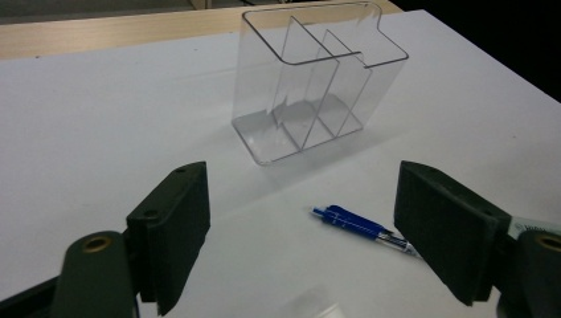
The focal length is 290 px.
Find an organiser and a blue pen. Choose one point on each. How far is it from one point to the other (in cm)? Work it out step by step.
Organiser: pixel (320, 61), depth ≈ 17.4 cm
Blue pen: pixel (334, 215), depth ≈ 21.7 cm
Gap in the image plane ≈ 10.3 cm
Depth gap = 21.7 − 17.4 = 4.3 cm
Total distance = √(gap in the image plane² + depth gap²) = √(10.3² + 4.3²) = 11.2 cm
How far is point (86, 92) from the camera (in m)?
0.252
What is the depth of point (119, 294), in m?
0.050
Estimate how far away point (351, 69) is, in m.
0.198
